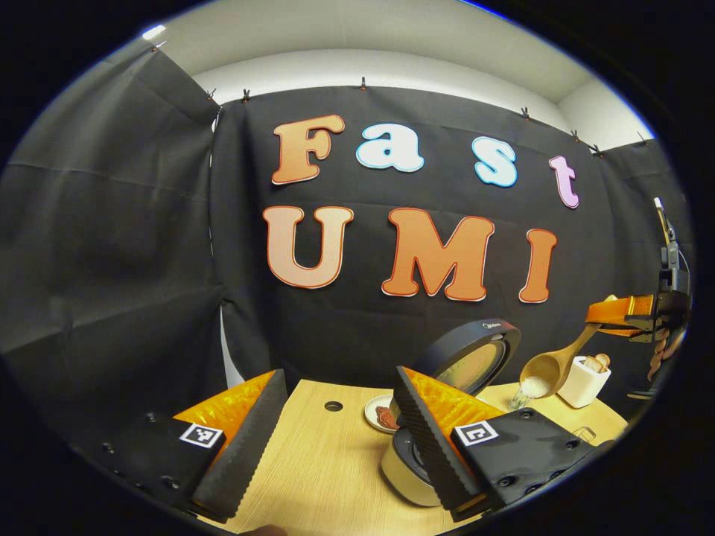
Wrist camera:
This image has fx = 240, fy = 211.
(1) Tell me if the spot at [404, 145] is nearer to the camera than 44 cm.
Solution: no
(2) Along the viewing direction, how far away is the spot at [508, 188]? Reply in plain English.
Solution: Close to 71.0 cm.
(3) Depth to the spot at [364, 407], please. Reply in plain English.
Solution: That's 63.0 cm.
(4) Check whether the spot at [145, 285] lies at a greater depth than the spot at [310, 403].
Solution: no
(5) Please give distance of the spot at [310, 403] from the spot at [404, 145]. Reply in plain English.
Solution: Looks like 103.0 cm.
